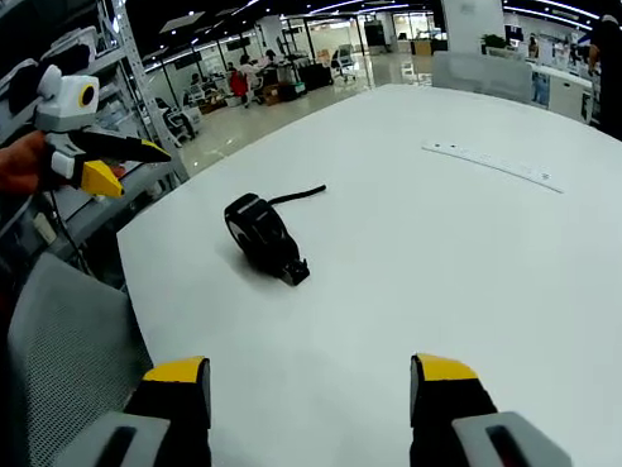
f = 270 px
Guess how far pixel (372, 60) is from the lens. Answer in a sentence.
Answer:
Pixel (372, 60) sits 4.791 m from the camera.
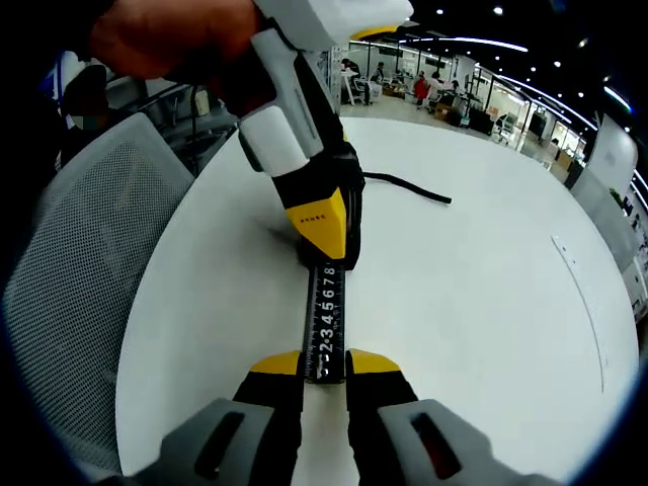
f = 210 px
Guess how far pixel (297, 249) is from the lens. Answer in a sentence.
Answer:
Pixel (297, 249) sits 0.189 m from the camera.
